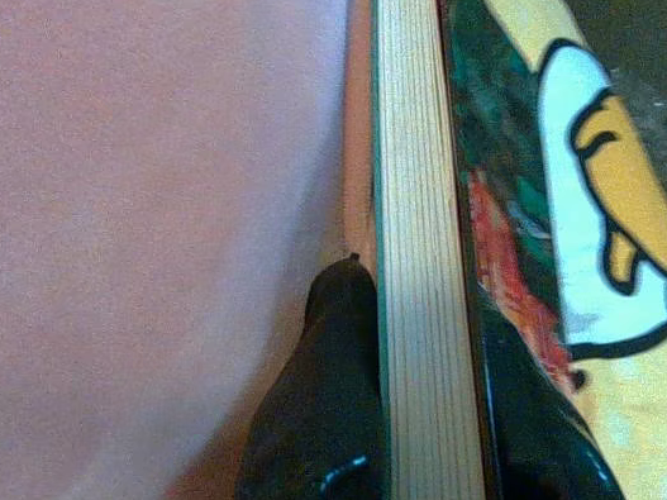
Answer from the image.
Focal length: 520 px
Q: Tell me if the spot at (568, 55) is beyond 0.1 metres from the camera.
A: Yes
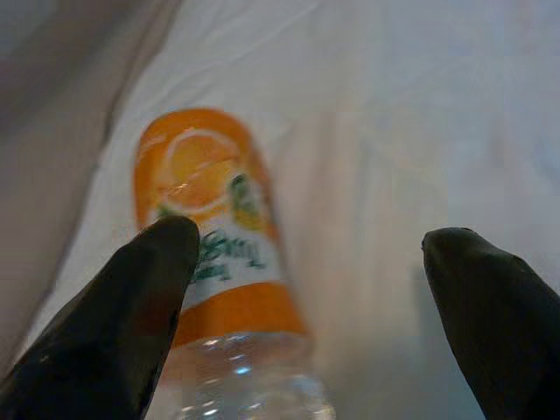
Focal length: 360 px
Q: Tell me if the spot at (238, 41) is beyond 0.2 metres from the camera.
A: Yes
